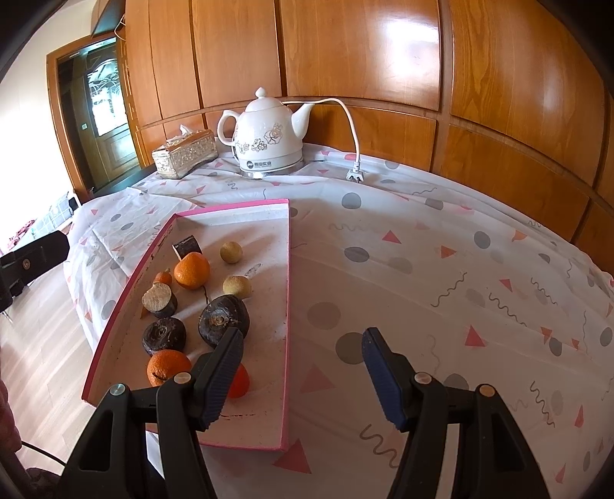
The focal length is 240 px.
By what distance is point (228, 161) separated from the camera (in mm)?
583

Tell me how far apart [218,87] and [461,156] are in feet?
2.353

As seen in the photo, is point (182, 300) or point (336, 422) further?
point (182, 300)

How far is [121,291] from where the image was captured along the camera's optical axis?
0.249 meters

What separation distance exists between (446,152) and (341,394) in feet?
1.521

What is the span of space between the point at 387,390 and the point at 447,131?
481 millimetres

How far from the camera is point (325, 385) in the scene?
6.58 inches

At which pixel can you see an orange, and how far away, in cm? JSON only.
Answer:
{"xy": [167, 367], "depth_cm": 14.2}

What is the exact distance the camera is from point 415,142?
1.292ft

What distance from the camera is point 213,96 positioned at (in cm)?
59.6

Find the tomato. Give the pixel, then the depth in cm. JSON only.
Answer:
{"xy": [240, 380], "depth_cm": 15.2}

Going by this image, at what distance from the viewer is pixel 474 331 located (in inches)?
7.52

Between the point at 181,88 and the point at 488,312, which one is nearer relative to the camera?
the point at 488,312

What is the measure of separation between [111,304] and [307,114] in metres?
0.483

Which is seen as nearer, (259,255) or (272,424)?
(272,424)

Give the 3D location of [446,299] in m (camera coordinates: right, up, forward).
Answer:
(0.159, -0.036, 0.223)

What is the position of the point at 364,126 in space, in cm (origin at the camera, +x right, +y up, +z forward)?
(13.7, 30.6, 43.6)

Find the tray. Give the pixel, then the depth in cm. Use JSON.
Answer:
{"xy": [286, 269], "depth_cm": 26.0}

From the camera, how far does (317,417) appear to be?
14.8cm

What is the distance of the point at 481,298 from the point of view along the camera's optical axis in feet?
0.724
